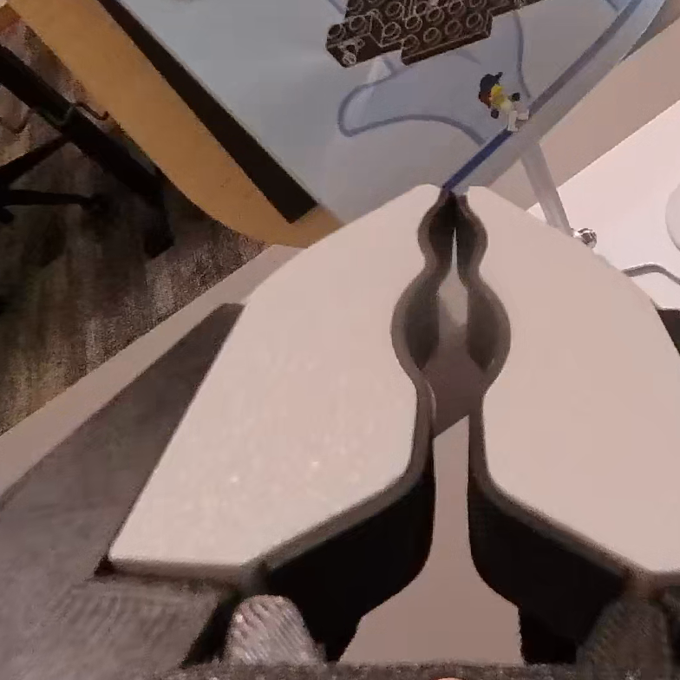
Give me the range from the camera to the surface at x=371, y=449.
8 cm

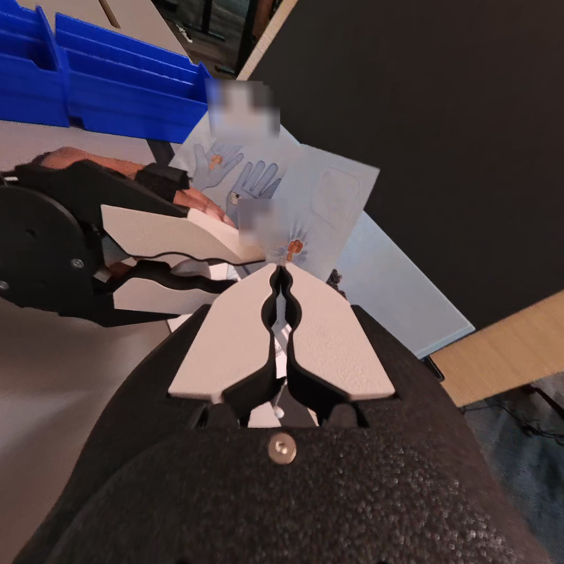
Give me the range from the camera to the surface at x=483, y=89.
14 cm

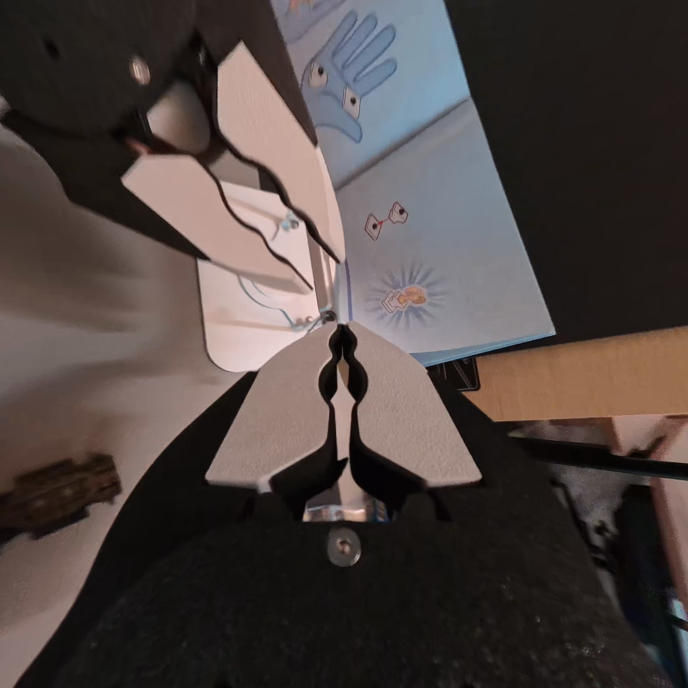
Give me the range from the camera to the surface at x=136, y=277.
28 cm

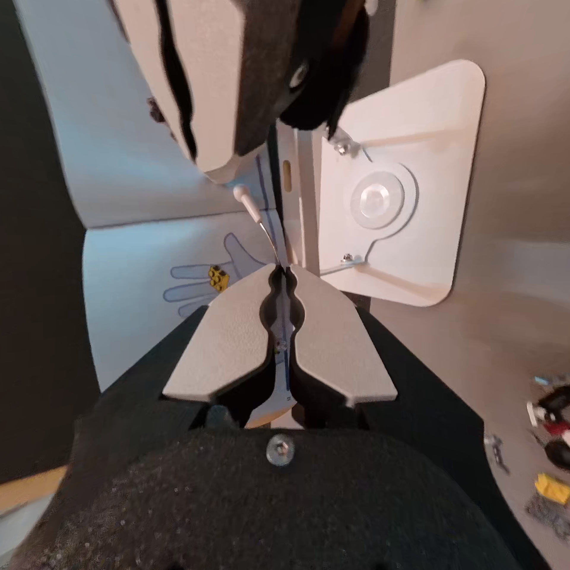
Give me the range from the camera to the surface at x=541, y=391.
20 cm

